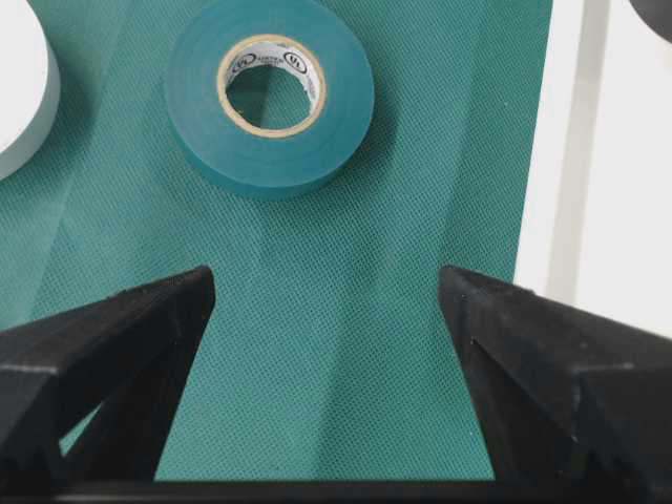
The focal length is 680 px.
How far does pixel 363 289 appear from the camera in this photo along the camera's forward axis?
239 millimetres

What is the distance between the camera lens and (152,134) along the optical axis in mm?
235

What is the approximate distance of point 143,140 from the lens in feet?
0.768

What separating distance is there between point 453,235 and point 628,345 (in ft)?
0.507

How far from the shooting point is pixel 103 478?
115 mm

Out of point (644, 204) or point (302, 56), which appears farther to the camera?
point (644, 204)

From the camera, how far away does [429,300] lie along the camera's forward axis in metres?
0.243

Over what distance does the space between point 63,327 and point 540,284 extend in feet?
0.473

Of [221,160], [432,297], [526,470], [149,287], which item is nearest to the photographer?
[526,470]

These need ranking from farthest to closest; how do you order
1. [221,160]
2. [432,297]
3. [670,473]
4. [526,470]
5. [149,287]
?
[432,297] → [221,160] → [149,287] → [526,470] → [670,473]

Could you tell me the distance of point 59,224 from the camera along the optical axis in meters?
0.224

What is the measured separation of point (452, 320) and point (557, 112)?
4.05 inches

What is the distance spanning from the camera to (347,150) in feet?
0.748

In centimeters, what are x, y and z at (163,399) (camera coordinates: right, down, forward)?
(-3.2, 2.6, 12.9)

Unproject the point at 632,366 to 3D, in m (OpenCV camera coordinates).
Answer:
(0.038, 0.013, 0.087)

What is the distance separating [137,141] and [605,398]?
0.191 metres

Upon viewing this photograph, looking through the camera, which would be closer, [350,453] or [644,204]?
[350,453]

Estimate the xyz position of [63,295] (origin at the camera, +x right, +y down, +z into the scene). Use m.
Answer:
(-0.087, 0.011, 0.221)

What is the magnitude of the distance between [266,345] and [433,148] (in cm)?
9.5

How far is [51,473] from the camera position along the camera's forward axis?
9.0 centimetres

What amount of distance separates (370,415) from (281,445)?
0.103 feet

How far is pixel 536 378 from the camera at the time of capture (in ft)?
0.324

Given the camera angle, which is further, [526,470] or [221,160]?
[221,160]
